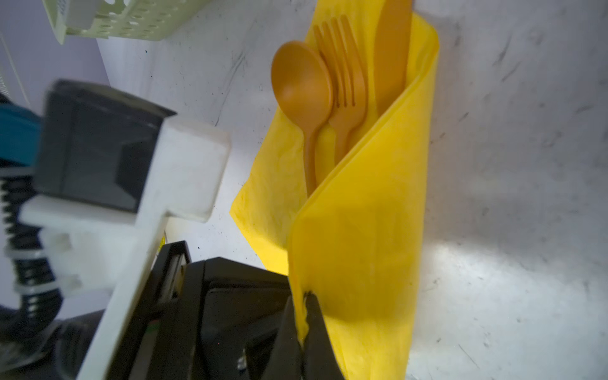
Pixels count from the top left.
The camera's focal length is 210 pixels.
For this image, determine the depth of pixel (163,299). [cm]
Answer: 10.0 centimetres
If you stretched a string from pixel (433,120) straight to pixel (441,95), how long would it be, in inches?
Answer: 0.4 inches
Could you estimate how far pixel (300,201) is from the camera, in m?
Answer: 0.160 metres
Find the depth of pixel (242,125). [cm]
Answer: 18.4 centimetres
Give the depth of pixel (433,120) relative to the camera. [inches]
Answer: 3.7 inches
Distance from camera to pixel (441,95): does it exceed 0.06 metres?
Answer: yes
